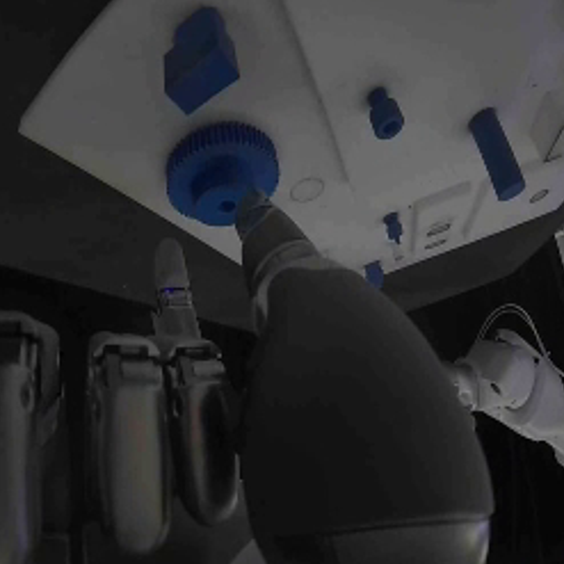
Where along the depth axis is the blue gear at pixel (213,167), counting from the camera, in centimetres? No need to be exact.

It's roughly 14 centimetres from the lens.

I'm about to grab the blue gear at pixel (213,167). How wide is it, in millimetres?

That'd be about 55 millimetres.

